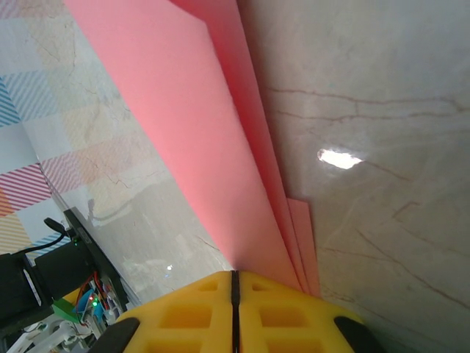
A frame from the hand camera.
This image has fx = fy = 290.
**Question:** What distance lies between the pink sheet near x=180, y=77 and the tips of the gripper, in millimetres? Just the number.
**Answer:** 65

